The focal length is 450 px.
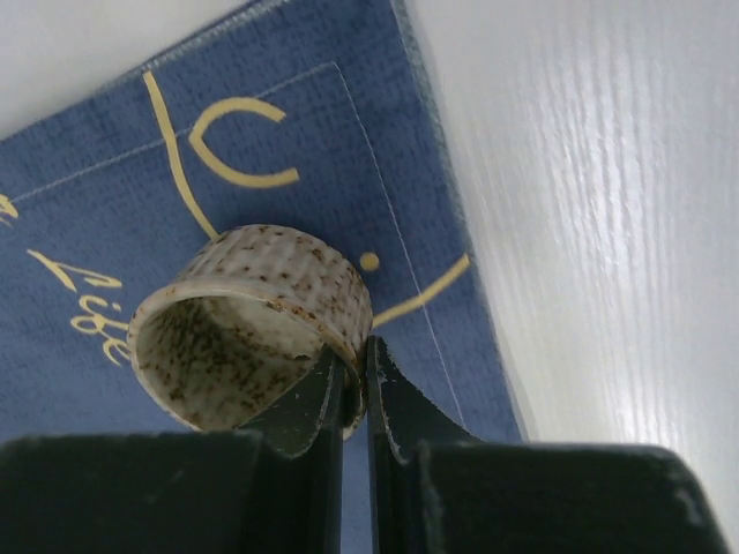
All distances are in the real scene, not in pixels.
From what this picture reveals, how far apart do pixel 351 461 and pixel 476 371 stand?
10.1 centimetres

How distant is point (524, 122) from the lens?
0.131 meters

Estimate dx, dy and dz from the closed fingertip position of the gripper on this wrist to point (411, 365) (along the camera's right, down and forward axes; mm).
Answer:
(20, 13, 27)

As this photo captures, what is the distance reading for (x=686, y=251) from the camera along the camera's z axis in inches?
5.60

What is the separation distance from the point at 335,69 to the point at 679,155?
4.03 inches

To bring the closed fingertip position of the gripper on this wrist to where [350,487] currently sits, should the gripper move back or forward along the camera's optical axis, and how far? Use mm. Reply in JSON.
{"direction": "back", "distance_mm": 70}

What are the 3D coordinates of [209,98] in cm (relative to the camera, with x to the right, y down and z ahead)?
(-5.0, -5.7, 14.0)

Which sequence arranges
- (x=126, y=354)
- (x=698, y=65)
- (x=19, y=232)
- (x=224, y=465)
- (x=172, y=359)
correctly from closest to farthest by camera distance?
1. (x=224, y=465)
2. (x=698, y=65)
3. (x=172, y=359)
4. (x=19, y=232)
5. (x=126, y=354)

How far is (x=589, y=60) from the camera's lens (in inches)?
4.78

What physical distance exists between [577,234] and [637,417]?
8.4 centimetres

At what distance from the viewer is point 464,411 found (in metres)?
0.184

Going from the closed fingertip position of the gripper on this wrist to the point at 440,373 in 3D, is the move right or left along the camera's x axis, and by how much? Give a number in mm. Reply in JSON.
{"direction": "right", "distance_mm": 31}

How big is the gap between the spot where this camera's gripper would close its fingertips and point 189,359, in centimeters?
5.7

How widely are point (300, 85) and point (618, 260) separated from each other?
0.115 metres

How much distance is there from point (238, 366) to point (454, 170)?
0.100 meters

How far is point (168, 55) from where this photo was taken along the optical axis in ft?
0.446

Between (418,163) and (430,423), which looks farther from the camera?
(418,163)

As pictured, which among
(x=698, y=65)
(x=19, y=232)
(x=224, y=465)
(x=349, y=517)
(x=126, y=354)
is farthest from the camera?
(x=126, y=354)

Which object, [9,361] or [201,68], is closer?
[201,68]

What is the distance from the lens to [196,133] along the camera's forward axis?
0.145m

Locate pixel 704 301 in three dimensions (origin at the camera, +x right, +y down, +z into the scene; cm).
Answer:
(11.2, 0.7, 14.9)

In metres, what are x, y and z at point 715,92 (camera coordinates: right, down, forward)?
(0.093, -0.051, 0.121)

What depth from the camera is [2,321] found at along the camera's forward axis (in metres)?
0.198

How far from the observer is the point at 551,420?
0.182m

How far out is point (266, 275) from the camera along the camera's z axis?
4.81 inches

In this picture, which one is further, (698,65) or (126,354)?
(126,354)

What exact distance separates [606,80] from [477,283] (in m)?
0.071
